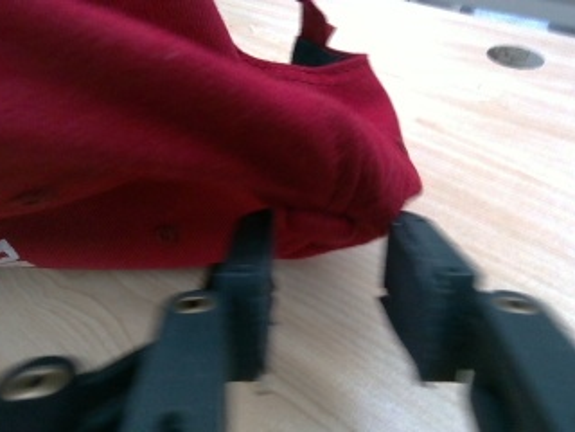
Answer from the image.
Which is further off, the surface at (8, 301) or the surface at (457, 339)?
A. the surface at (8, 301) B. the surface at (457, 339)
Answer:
A.
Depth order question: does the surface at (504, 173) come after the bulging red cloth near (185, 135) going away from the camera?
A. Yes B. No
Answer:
A.
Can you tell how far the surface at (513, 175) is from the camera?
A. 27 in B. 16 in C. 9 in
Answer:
C.
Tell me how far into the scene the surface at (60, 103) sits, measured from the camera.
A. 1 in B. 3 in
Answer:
B.
